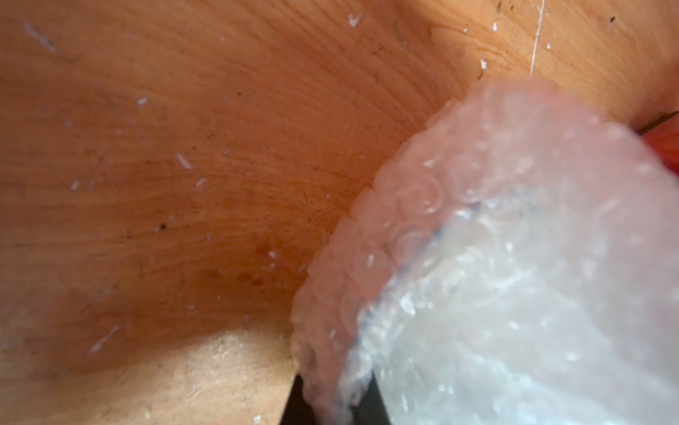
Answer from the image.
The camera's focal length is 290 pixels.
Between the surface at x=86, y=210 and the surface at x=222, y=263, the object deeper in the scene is the surface at x=222, y=263.
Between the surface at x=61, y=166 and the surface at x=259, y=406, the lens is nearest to the surface at x=61, y=166.
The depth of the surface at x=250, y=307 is 10.5 cm.
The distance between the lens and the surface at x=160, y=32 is 7.3 cm.
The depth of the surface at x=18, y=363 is 7.4 cm.
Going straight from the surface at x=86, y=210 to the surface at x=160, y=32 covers 4.9 cm.
